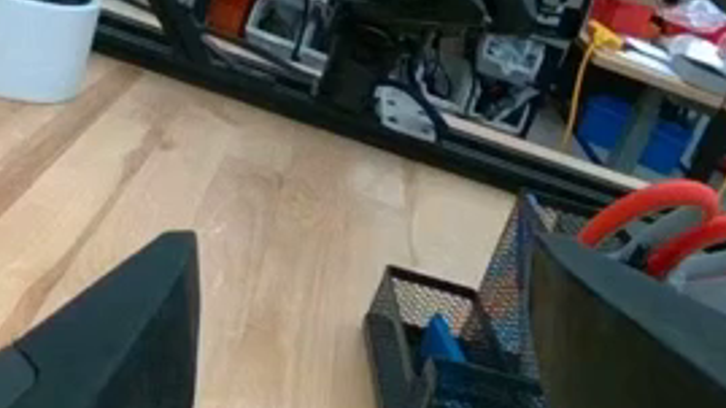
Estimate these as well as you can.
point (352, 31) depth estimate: 0.749 meters
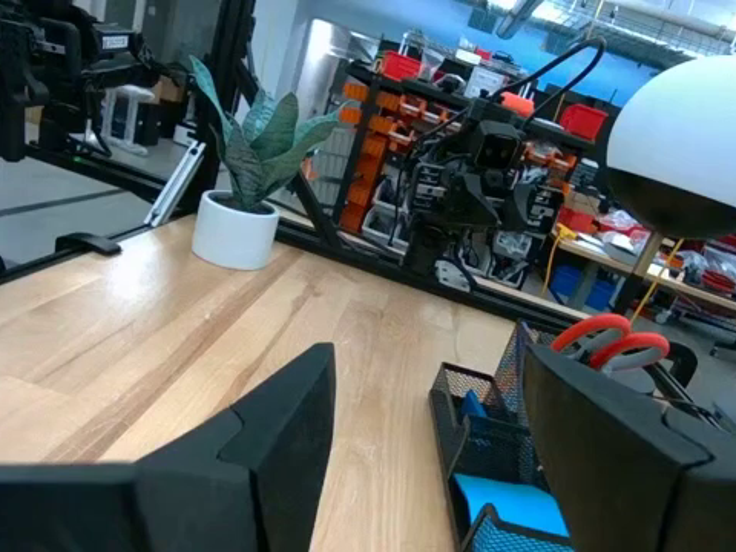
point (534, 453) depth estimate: 0.375 meters
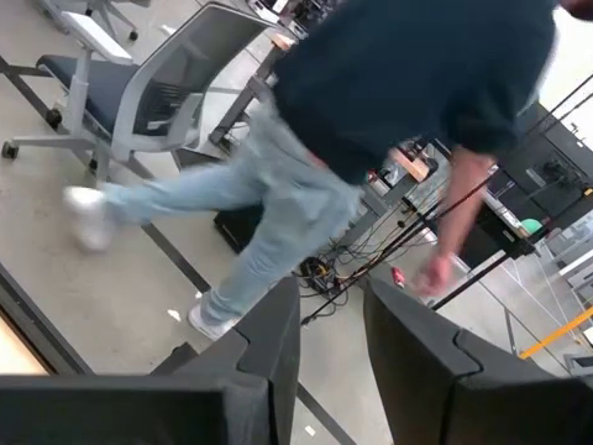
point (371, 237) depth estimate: 2.957 meters
